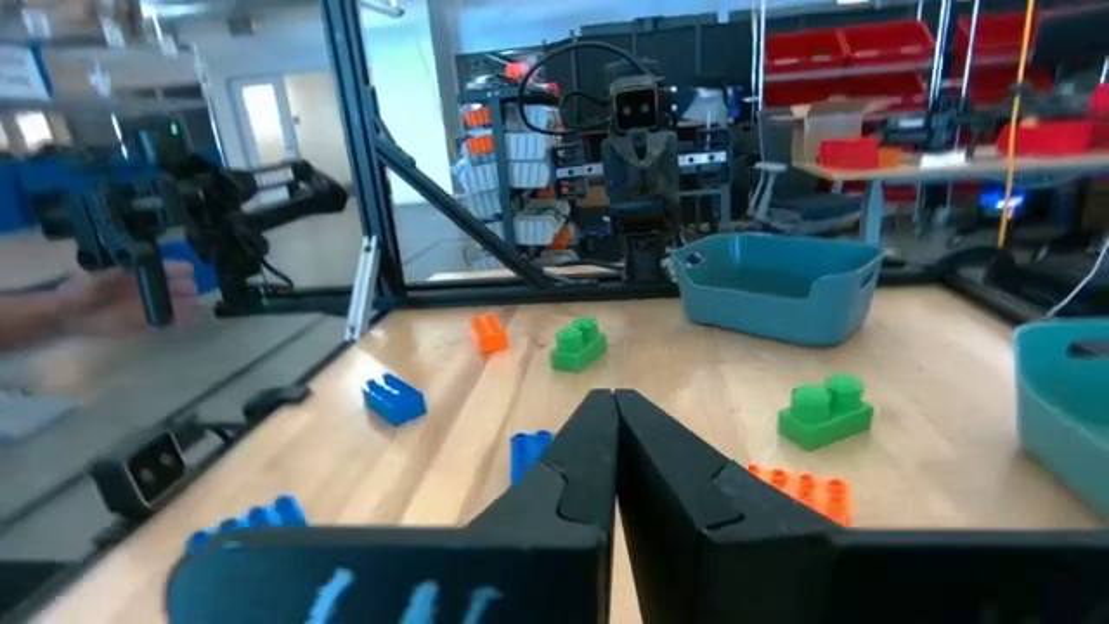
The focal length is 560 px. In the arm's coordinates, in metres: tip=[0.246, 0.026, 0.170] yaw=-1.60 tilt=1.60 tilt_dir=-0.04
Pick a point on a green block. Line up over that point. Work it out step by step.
Green block: pixel (825, 415)
Going straight down, the gripper lands: below the image
Gap right in the image ≈ 0.167 m
Gap up in the image ≈ 0.252 m
Image right, in the arm's axes = (cos(yaw), sin(yaw)) = (cos(-1.60), sin(-1.60)) = (-0.029, -1.000)
Image up, in the arm's axes = (-sin(yaw), cos(yaw)) = (1.000, -0.029)
Move = gap right × image right + gap up × image up = 0.167 × (-0.029, -1.000) + 0.252 × (1.000, -0.029) = (0.247, -0.174) m
Goal = tip + move = (0.246, 0.026) + (0.247, -0.174) = (0.493, -0.148) m
Length of the move = √(0.247² + (-0.174)²) = 0.302 m
Lined up already (within 0.02 m)? 0.302 ≥ 0.02, so no
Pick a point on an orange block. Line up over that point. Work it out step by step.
Orange block: pixel (829, 487)
Going straight down, the gripper lands: below the image
Gap right in the image ≈ 0.135 m
Gap up in the image ≈ 0.176 m
Image right, in the arm's axes = (cos(yaw), sin(yaw)) = (cos(-1.60), sin(-1.60)) = (-0.029, -1.000)
Image up, in the arm's axes = (-sin(yaw), cos(yaw)) = (1.000, -0.029)
Move = gap right × image right + gap up × image up = 0.135 × (-0.029, -1.000) + 0.176 × (1.000, -0.029) = (0.172, -0.140) m
Goal = tip + move = (0.246, 0.026) + (0.172, -0.140) = (0.418, -0.114) m
Length of the move = √(0.172² + (-0.140)²) = 0.222 m
Lined up already (within 0.02 m)? 0.222 ≥ 0.02, so no
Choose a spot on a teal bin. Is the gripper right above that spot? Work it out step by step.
Teal bin: pixel (1061, 345)
Going straight down, the gripper lands: below the image
Gap right in the image ≈ 0.318 m
Gap up in the image ≈ 0.245 m
Image right, in the arm's axes = (cos(yaw), sin(yaw)) = (cos(-1.60), sin(-1.60)) = (-0.029, -1.000)
Image up, in the arm's axes = (-sin(yaw), cos(yaw)) = (1.000, -0.029)
Move = gap right × image right + gap up × image up = 0.318 × (-0.029, -1.000) + 0.245 × (1.000, -0.029) = (0.236, -0.325) m
Goal = tip + move = (0.246, 0.026) + (0.236, -0.325) = (0.482, -0.299) m
Length of the move = √(0.236² + (-0.325)²) = 0.402 m
Lined up (within 0.02 m)? 0.402 ≥ 0.02, so no
